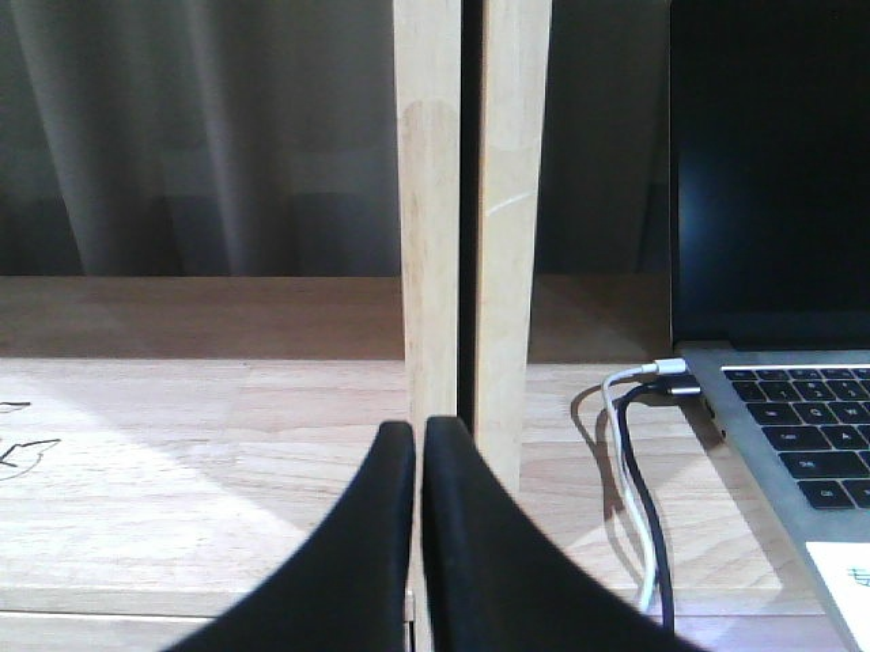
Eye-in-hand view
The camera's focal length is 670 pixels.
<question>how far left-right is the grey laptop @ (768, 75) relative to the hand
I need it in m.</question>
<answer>Right by 0.213 m.</answer>
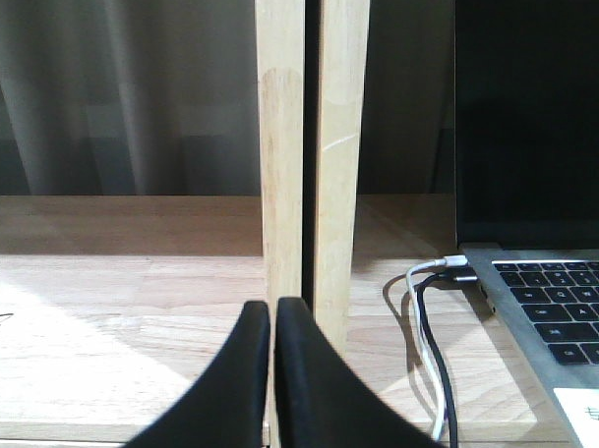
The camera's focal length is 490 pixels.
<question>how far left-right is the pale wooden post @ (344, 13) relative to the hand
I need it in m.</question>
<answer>Right by 0.028 m.</answer>
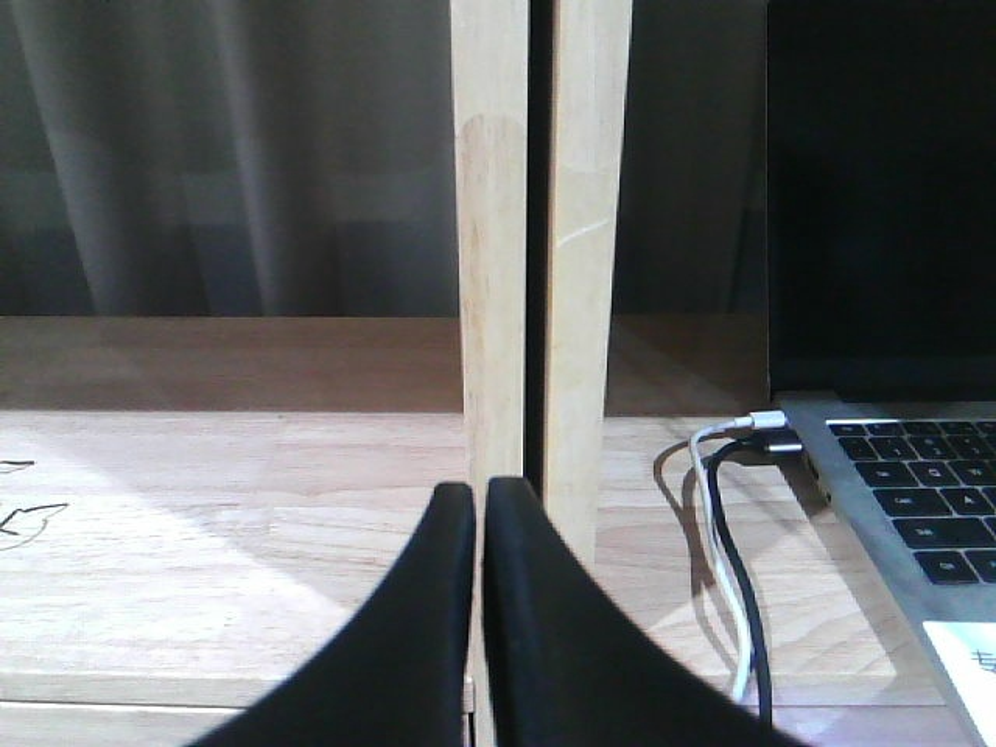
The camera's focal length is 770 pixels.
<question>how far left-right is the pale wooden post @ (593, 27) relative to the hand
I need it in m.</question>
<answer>Right by 0.028 m.</answer>
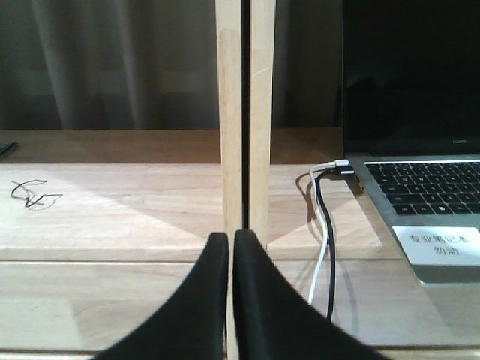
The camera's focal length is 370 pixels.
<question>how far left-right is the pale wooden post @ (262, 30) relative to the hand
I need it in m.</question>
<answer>Right by 0.025 m.</answer>
